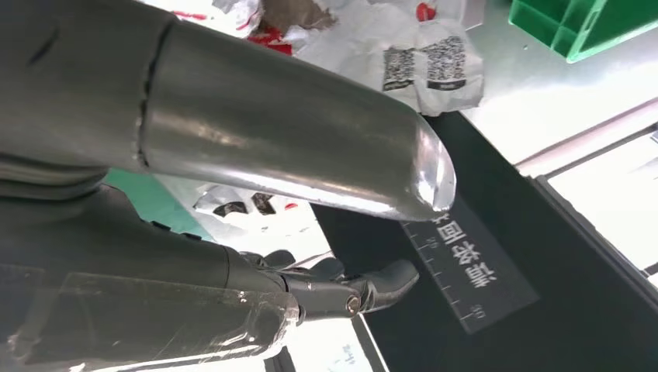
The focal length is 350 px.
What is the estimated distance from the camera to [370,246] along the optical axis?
26.6 centimetres

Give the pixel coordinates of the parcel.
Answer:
(403,54)

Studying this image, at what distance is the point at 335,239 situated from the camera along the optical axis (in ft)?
0.908

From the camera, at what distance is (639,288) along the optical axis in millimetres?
213
